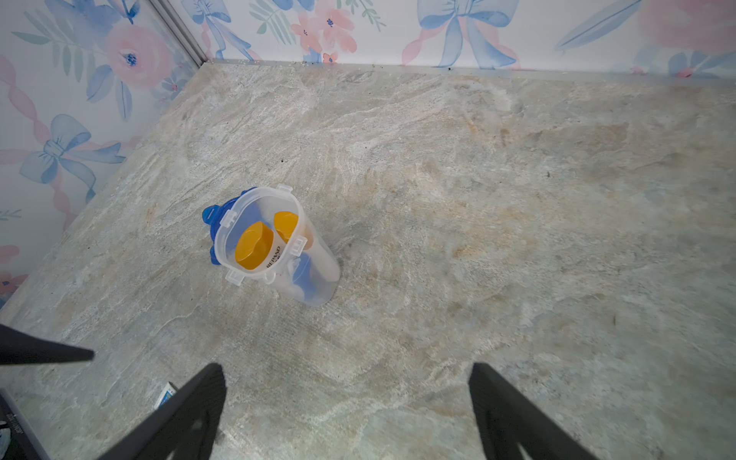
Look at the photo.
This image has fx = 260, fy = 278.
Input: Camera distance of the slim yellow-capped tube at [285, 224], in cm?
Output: The slim yellow-capped tube at [285, 224] sits about 24.2cm away.
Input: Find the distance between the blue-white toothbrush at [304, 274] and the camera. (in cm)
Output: Approximately 24.2cm.
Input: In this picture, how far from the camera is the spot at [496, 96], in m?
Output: 0.401m or so.
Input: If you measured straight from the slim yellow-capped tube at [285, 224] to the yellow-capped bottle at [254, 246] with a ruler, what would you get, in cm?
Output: Roughly 3.4cm in a straight line.
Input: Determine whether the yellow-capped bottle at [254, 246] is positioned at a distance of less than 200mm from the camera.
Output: No
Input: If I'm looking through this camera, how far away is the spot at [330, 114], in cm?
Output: 47.8cm.
